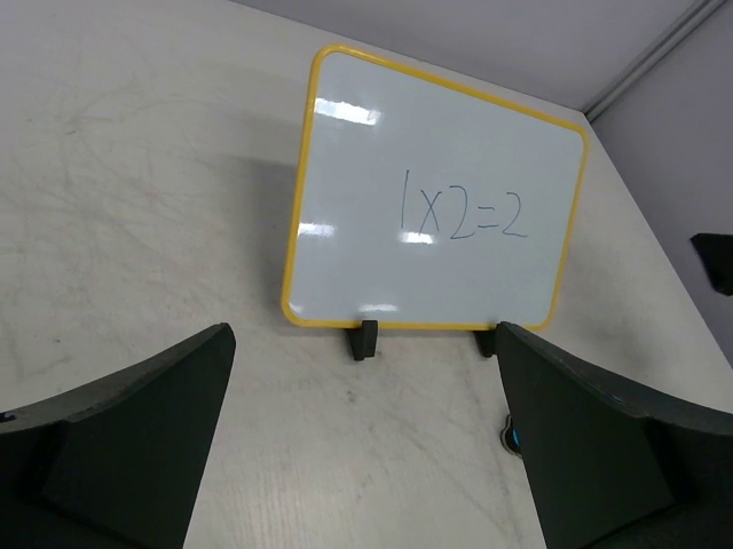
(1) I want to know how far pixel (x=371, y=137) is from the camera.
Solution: Pixel (x=371, y=137) sits about 34.5 centimeters away.
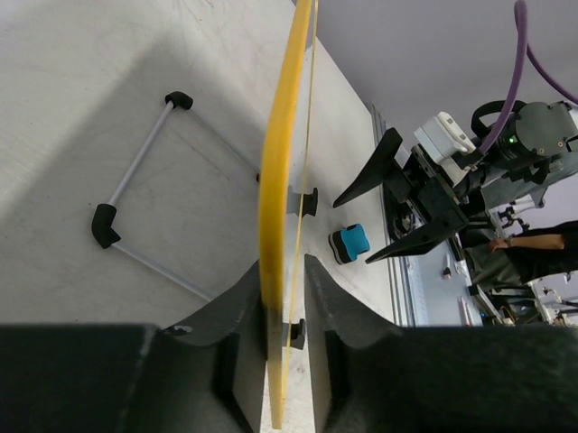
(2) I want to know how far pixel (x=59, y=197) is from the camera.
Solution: Pixel (x=59, y=197) sits about 19.5 centimeters away.
